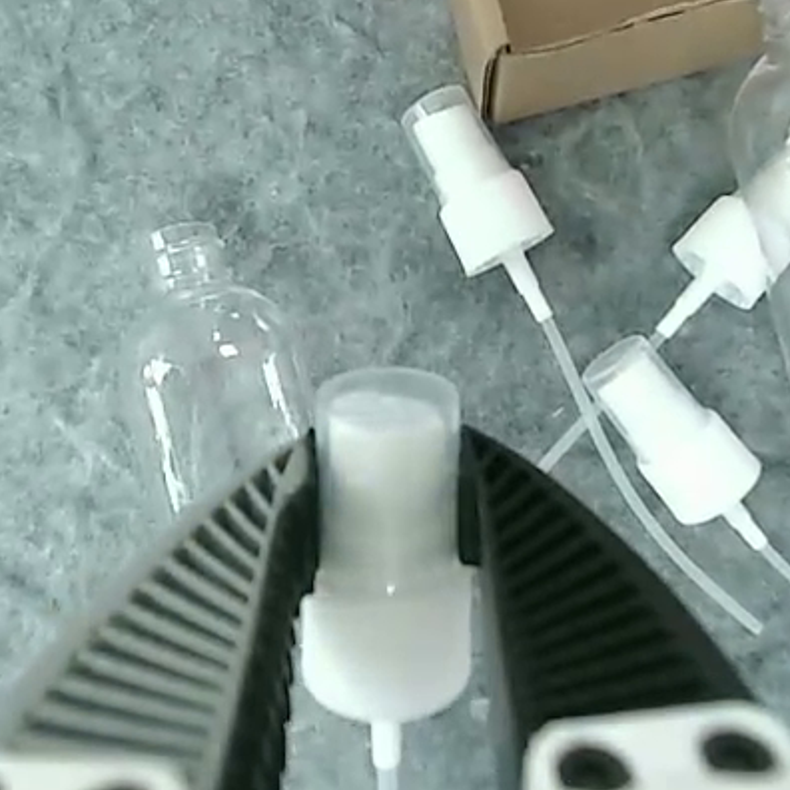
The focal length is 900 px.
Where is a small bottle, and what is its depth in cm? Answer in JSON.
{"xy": [214, 360], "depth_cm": 22.0}
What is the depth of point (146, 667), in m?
0.089
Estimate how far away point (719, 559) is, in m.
0.213
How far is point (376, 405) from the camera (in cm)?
12.4
